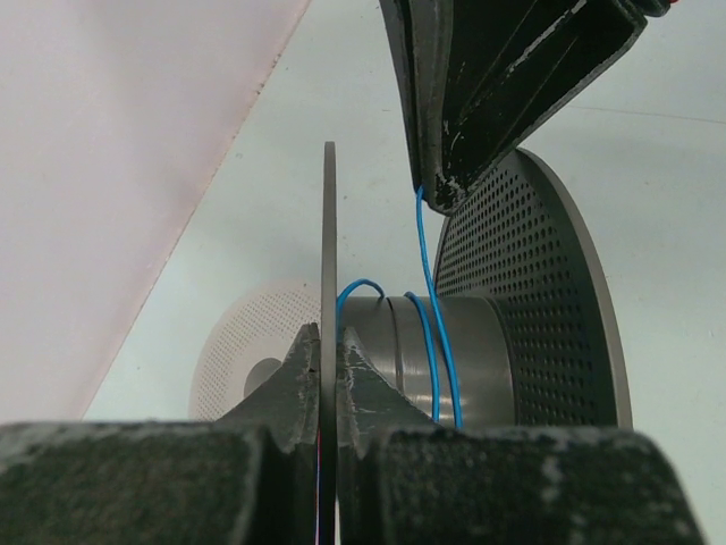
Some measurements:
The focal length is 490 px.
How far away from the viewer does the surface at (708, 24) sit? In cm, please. The surface at (708, 24) sits about 37.5 centimeters away.
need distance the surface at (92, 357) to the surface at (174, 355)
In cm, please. I get 16.5 centimeters.
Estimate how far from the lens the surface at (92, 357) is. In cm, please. It's 67.7 centimeters away.
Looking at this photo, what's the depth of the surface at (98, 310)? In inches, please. Approximately 26.0 inches.
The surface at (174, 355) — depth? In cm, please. About 60.6 centimeters.
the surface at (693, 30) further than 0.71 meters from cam no
